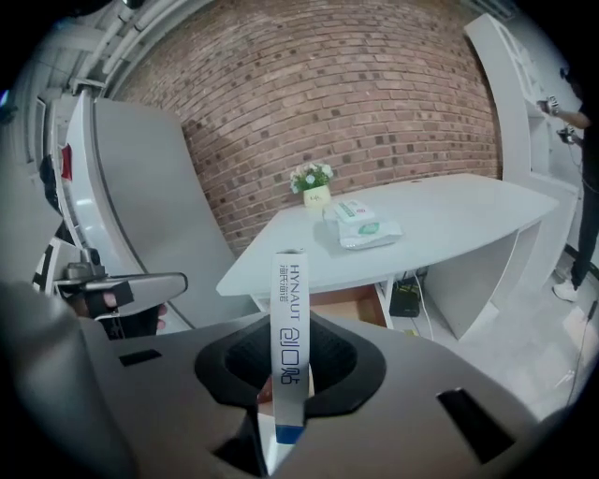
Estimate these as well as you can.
(1) How far is the open drawer near (352, 304) from me, looking through this camera in millimeters? Just the number.
Solution: 362
(2) Determine whether the surface at (274, 199) is positioned at a distance of less than 400 millimeters from the camera. True or false?
Solution: false
(3) What's the distance to the surface at (341, 283) from the camera position in millimeters? Just the number.
Solution: 190
